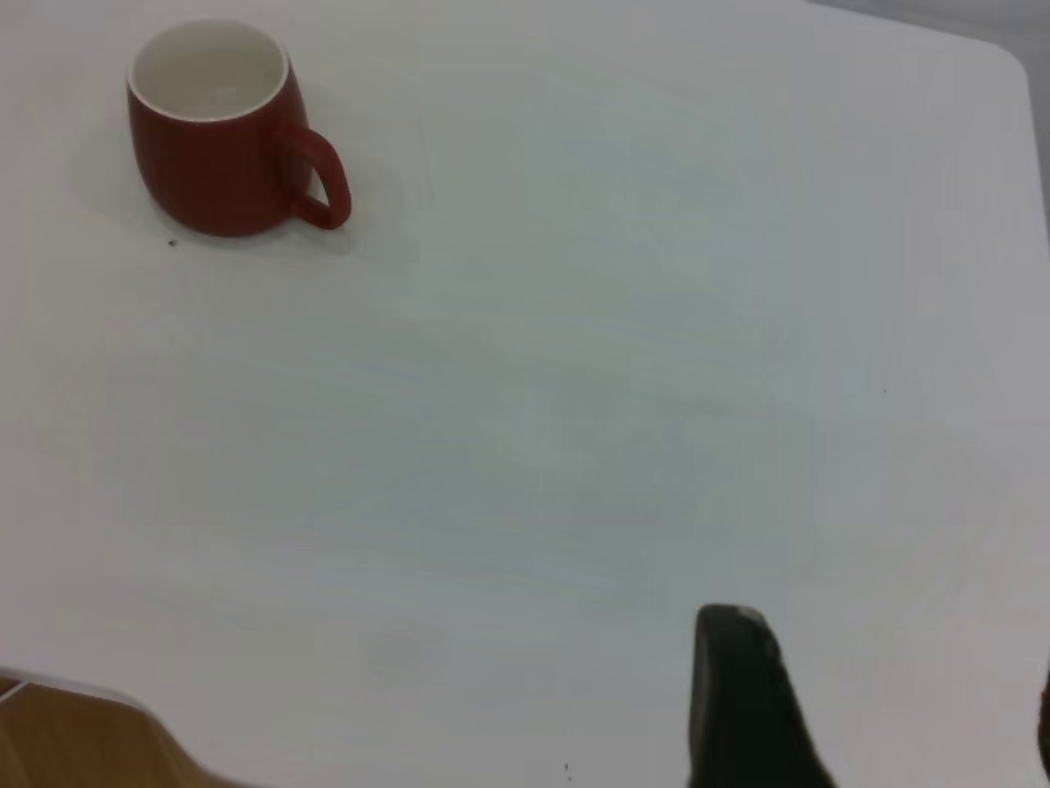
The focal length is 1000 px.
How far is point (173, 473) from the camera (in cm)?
50.6
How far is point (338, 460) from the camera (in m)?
0.52
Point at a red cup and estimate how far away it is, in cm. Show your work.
Pixel: (222, 140)
Endpoints: (132, 139), (307, 120)
Apparent size = √((307 - 132)² + (139 - 120)²) = 176 px
Physical size ≈ 9.1 cm
Distance from the camera = focal length · physical size / apparent size = 1000 · 9.1 / 176 = 51.7 cm
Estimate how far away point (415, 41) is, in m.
0.68
